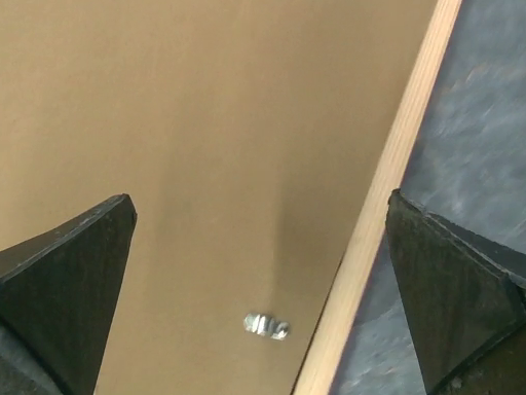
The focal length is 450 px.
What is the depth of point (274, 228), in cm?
23.8
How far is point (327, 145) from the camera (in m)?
0.245
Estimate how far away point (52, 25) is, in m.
0.328
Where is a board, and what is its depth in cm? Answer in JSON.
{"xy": [87, 69], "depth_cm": 30.6}
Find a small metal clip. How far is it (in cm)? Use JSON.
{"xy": [263, 326], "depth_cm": 22.5}
